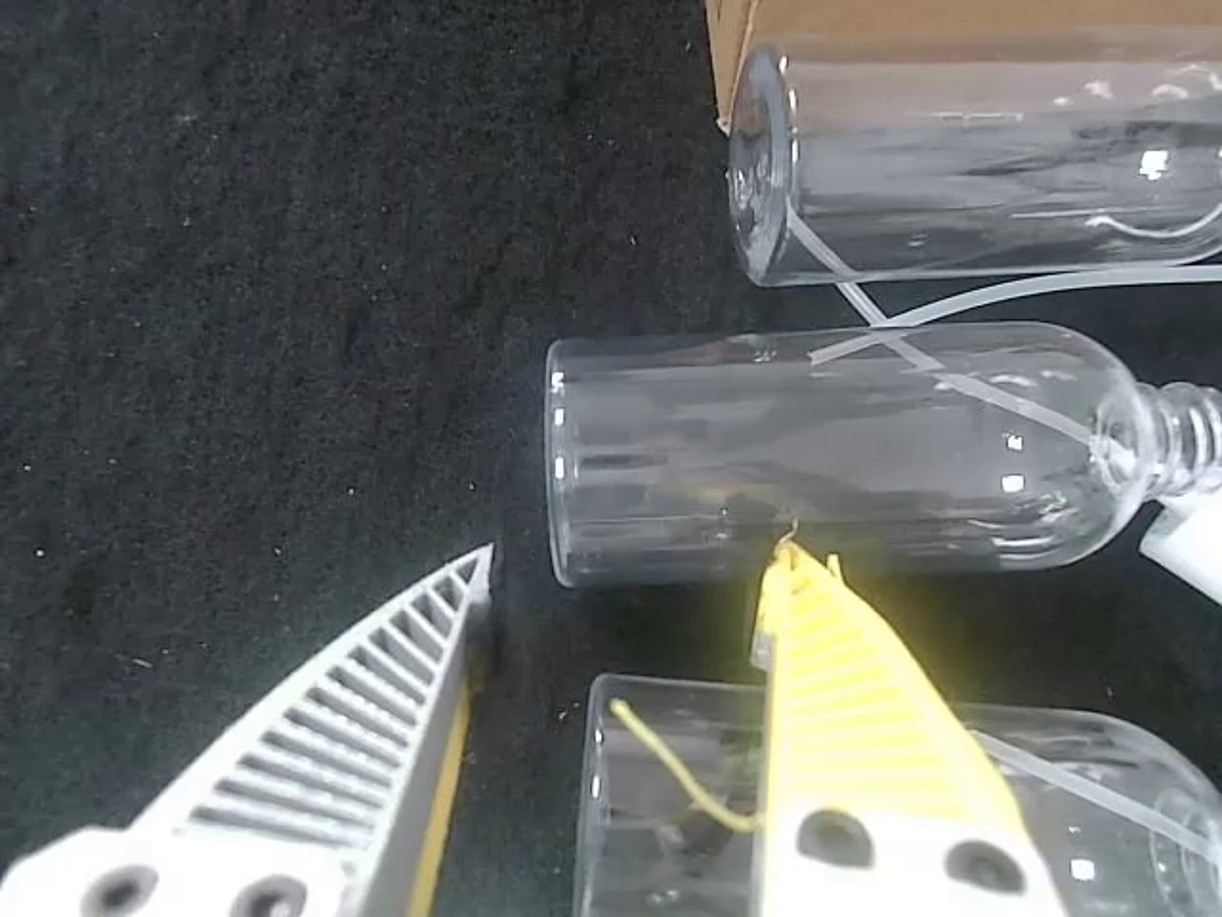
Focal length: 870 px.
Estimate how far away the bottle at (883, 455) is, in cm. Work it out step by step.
Physical size ≈ 4.0 cm
Opposite edges: (879, 331), (888, 564)
Apparent size = √((888 - 879)² + (564 - 331)²) = 233 px
Distance from the camera = focal length × physical size / apparent size = 870 × 4.0 / 233 = 14.9 cm
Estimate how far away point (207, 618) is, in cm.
17.3
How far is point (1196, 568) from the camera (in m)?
0.15
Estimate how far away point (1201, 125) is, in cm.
14.6
